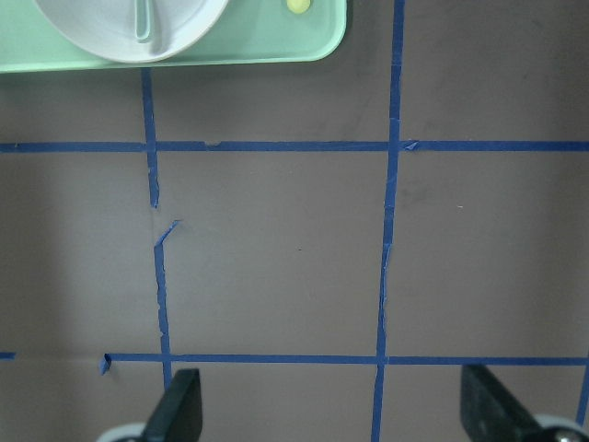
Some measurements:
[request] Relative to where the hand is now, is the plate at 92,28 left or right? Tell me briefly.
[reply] Should be left.
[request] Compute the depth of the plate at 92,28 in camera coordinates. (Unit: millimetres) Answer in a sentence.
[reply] The depth is 400 mm.
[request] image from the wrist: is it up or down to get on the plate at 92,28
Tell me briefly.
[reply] Up.
